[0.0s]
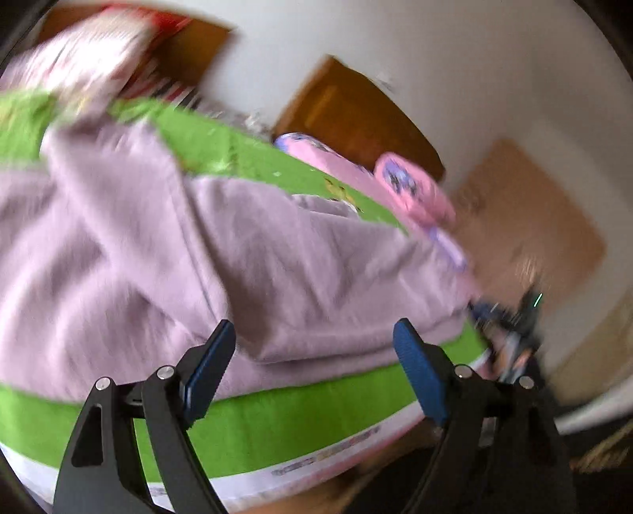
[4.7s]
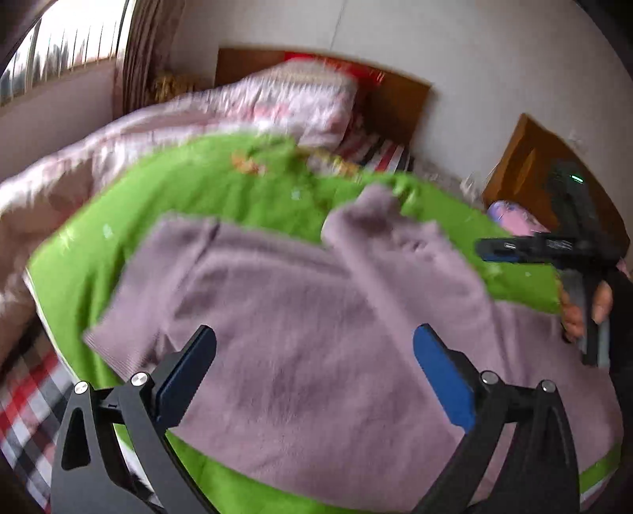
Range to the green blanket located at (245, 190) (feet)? About 0.8 feet.
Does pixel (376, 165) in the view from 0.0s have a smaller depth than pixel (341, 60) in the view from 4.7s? Nope.
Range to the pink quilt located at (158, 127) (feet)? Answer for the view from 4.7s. About 2.2 feet.
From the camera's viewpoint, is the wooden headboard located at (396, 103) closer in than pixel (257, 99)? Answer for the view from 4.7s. Nope.
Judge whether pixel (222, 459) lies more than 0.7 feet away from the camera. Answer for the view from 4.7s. Nope.
